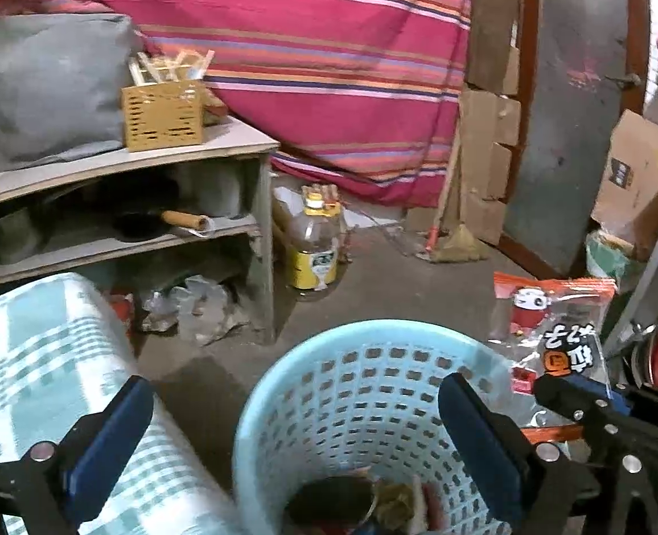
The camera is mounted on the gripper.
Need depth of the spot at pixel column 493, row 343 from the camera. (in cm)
Its depth is about 19.7 cm.
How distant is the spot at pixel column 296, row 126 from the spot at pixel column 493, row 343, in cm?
Approximately 99.6 cm.
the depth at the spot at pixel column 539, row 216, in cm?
The depth is 134.9 cm.
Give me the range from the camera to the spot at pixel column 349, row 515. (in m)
0.329 m from the camera.
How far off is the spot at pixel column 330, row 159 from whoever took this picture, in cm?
That's 117.4 cm.
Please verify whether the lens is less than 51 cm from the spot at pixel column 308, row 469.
Yes.
